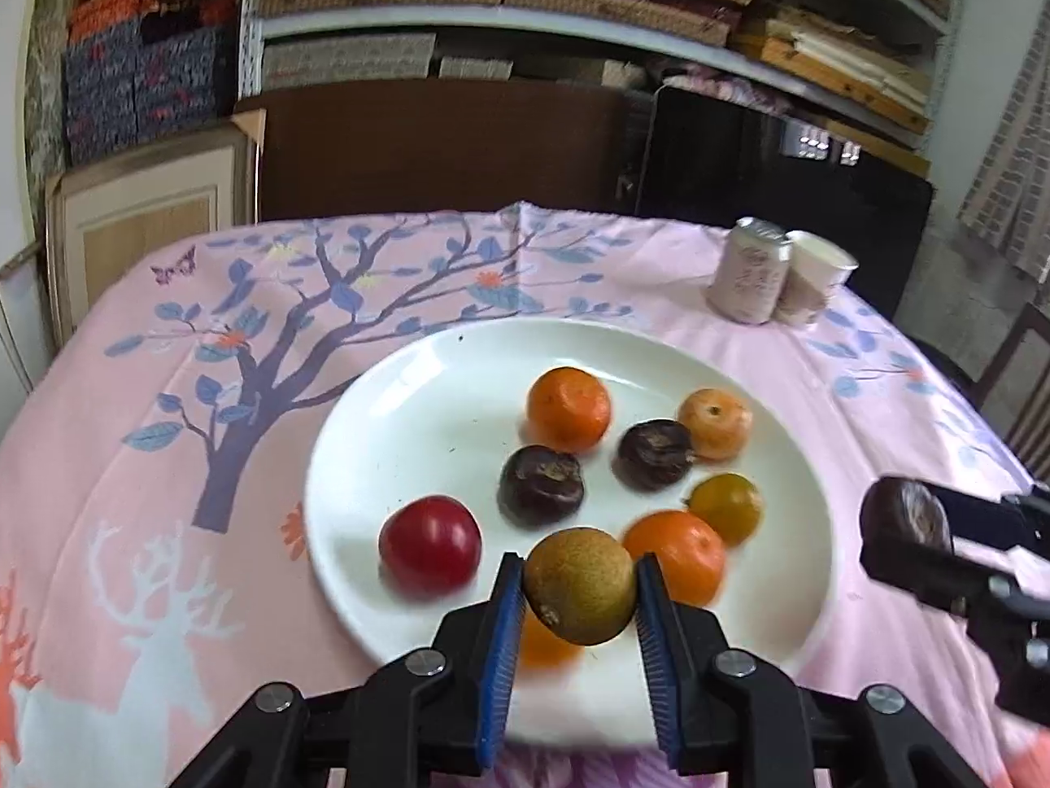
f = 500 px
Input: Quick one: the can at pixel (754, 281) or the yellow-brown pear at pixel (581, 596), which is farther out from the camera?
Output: the can
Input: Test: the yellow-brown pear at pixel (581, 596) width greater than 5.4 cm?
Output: No
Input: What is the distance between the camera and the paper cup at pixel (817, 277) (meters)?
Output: 0.415 m or so.
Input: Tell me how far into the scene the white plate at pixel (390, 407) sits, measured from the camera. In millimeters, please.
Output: I'd say 249 mm.
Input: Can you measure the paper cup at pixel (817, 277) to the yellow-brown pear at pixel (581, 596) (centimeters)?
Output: Straight line: 42.8 cm.
